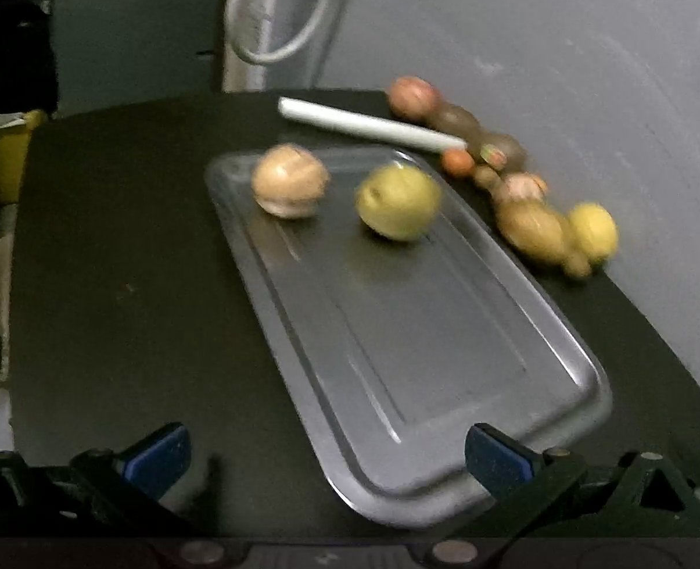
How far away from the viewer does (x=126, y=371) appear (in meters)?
0.200

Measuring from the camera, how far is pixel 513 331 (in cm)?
28.1

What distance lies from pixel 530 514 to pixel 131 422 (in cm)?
18.1

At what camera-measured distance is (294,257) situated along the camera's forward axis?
0.286 m

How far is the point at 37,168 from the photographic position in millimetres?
312

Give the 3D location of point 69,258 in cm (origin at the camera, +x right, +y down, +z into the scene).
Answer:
(-18.8, -2.1, 24.6)

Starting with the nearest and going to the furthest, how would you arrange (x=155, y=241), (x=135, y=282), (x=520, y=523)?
(x=520, y=523) → (x=135, y=282) → (x=155, y=241)

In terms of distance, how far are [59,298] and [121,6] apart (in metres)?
0.929

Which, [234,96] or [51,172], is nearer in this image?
[51,172]

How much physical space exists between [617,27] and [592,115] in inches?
3.84

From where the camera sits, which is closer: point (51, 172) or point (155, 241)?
point (155, 241)

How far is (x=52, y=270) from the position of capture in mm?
236

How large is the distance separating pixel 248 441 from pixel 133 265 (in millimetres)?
141

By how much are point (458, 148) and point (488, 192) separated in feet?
0.222

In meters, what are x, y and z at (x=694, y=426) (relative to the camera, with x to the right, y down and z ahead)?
(0.286, 0.107, 0.256)

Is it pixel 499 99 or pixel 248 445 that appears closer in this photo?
pixel 248 445

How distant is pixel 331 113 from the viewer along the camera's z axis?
42.7 cm

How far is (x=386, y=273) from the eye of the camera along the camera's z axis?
294 mm

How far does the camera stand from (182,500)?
0.531 ft

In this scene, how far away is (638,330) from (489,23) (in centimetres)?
36.3

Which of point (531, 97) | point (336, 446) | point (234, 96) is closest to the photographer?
point (336, 446)

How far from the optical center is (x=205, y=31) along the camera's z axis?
91.8cm

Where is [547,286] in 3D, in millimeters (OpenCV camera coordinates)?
(164, -1, 331)
